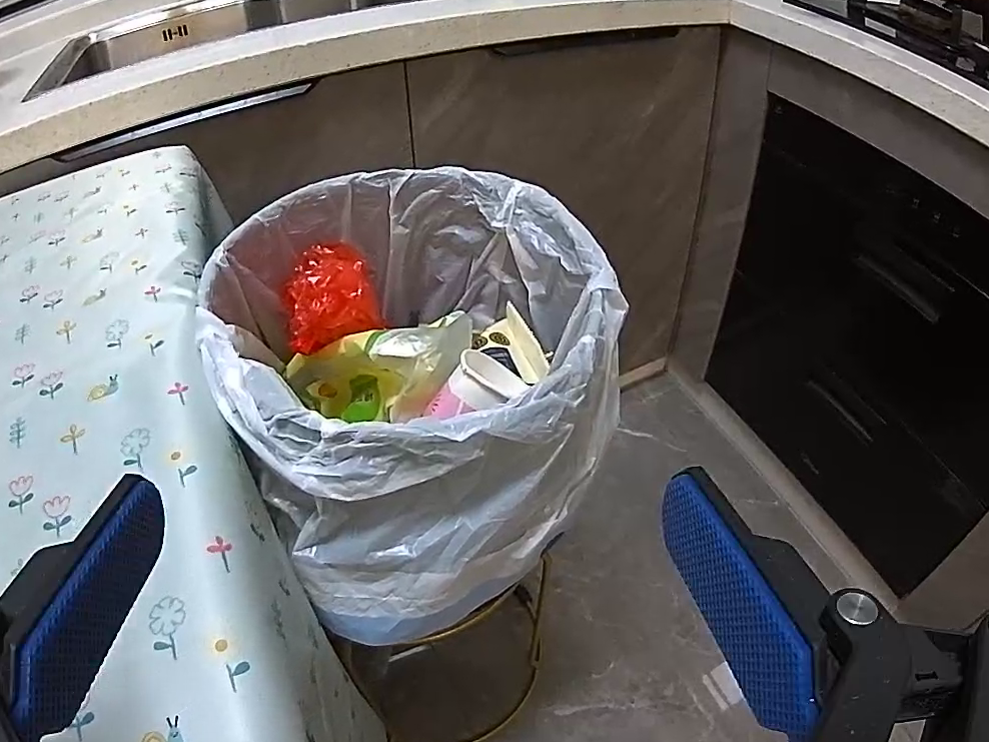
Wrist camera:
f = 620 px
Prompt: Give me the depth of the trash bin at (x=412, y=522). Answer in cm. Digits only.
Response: 30.4

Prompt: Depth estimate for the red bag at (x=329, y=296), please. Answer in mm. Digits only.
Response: 413

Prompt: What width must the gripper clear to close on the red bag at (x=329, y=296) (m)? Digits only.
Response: 0.061

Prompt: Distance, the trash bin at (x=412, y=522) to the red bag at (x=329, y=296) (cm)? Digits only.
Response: 16.9

